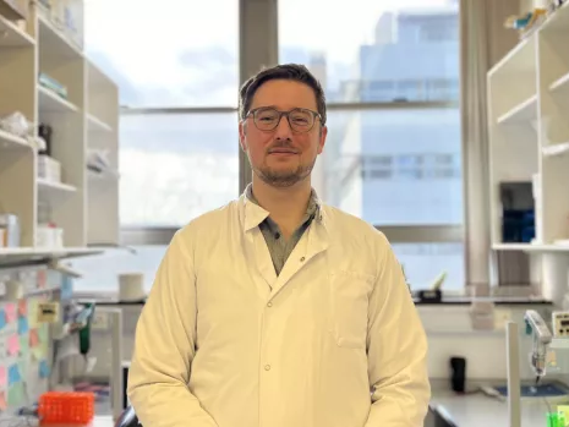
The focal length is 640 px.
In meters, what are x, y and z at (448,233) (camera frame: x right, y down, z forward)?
(0.90, 0.11, 3.53)

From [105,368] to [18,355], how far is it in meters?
0.67

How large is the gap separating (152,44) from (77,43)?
1041 millimetres

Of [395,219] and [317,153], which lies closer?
[317,153]

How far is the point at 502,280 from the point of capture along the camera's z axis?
328 cm

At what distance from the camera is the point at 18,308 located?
2.58m

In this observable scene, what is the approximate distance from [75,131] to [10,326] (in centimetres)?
83

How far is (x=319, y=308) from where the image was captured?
1.31 m

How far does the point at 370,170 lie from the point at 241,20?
1.09m

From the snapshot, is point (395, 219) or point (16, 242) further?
point (395, 219)

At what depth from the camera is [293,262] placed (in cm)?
134

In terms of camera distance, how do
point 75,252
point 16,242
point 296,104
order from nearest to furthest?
point 296,104 → point 16,242 → point 75,252

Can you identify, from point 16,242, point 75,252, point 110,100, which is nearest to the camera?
point 16,242

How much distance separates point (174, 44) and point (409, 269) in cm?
184

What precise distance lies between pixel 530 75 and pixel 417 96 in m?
0.69

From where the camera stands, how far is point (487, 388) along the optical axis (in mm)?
3000

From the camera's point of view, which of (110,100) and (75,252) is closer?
(75,252)

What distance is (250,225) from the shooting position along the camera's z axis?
137 centimetres

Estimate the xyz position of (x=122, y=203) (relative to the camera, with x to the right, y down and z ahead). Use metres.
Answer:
(-0.91, -0.06, 3.59)

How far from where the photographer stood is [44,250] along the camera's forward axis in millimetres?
2207

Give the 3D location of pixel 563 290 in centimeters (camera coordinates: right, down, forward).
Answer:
(128, 35, 297)

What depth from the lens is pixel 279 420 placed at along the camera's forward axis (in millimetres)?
1234

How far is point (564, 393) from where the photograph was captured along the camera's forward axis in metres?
2.78
